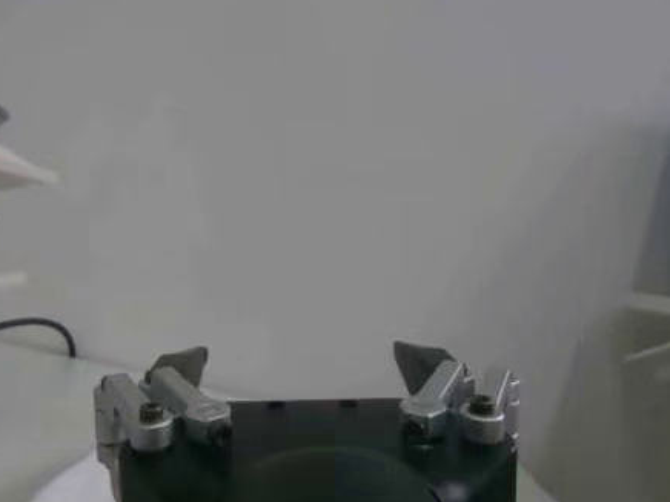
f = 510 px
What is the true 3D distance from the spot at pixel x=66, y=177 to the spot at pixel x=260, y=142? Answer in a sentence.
The straight-line distance between the spot at pixel x=66, y=177 and the spot at pixel x=260, y=142 is 22 cm.
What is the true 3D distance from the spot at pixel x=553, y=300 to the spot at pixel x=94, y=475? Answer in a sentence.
The straight-line distance between the spot at pixel x=553, y=300 and the spot at pixel x=94, y=475 is 51 cm.
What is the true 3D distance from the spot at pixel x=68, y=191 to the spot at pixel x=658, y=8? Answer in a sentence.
The straight-line distance between the spot at pixel x=68, y=191 and the spot at pixel x=658, y=8 is 71 cm.
